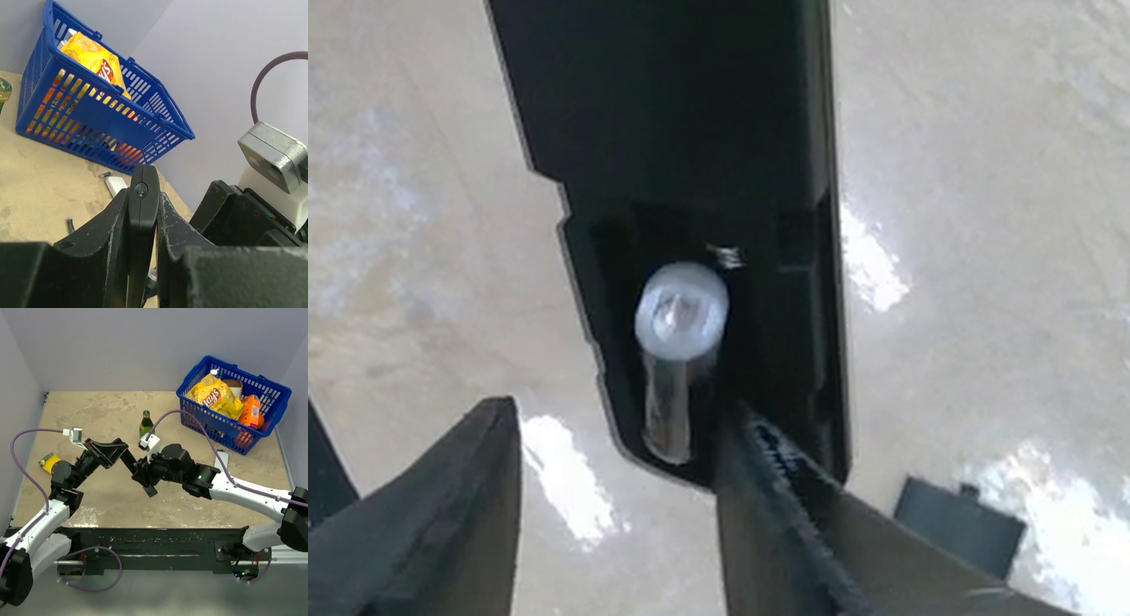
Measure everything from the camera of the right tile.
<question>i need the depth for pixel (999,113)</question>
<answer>34.9 cm</answer>
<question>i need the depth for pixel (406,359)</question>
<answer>36.8 cm</answer>
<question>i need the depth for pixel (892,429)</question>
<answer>33.0 cm</answer>
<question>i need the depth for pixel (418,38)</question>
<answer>40.0 cm</answer>
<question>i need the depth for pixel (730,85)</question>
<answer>10.3 cm</answer>
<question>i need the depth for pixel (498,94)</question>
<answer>38.6 cm</answer>
